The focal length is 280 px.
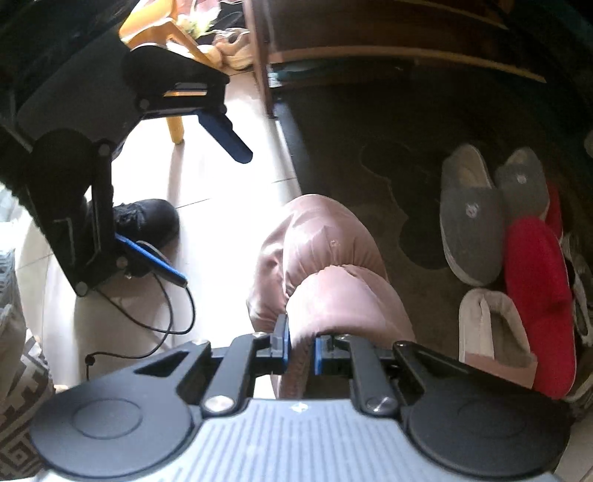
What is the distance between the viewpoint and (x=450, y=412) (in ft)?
0.158

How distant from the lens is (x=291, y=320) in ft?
0.417

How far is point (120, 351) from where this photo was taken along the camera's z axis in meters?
0.367

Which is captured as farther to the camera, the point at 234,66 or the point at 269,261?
the point at 234,66

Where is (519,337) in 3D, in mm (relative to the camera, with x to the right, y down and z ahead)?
(305, 110, 281)

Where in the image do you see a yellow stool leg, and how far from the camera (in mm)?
(174, 125), 501 mm

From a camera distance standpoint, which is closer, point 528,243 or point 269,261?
point 269,261

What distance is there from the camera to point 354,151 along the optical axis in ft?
1.623

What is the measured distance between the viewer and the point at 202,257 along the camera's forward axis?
16.68 inches

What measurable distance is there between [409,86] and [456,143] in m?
0.224

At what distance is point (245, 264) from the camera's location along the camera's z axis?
0.414 meters

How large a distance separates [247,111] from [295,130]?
0.142m

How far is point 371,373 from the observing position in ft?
0.228

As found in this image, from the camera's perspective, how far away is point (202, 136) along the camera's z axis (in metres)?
0.542

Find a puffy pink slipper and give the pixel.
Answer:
[326,267]

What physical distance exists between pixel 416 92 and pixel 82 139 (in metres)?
0.737

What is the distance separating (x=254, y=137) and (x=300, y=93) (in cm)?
18.2

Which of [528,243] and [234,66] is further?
[234,66]

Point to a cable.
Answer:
[171, 316]

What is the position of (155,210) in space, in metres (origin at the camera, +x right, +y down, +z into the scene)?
(-0.237, -0.079, 0.408)
